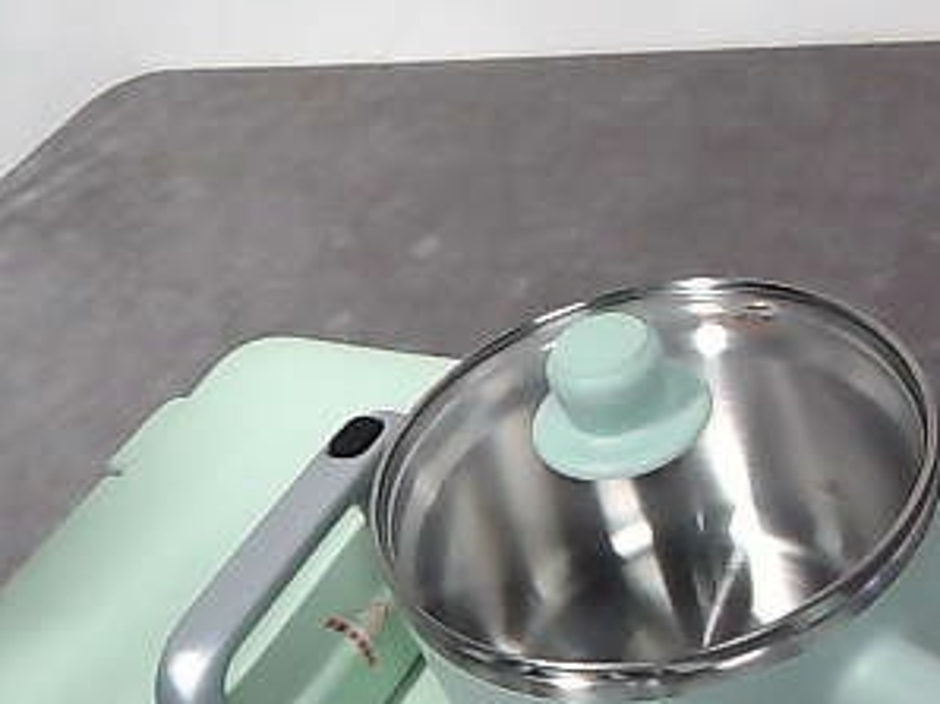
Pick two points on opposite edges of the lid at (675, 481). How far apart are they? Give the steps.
Physical size: about 15.2 cm
Edges: (391, 576), (927, 397)
Apparent size = sqrt((927 - 391)^2 + (576 - 397)^2) = 565 px
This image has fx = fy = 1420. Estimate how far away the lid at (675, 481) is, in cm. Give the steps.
Distance from the camera = focal length * physical size / apparent size = 1420 * 15.2 / 565 = 38.2 cm
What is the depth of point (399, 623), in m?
0.488
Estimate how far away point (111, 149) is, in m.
1.054
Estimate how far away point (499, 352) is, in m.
0.453
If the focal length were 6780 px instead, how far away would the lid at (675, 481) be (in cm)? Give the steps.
Distance from the camera = focal length * physical size / apparent size = 6780 * 15.2 / 565 = 182.4 cm
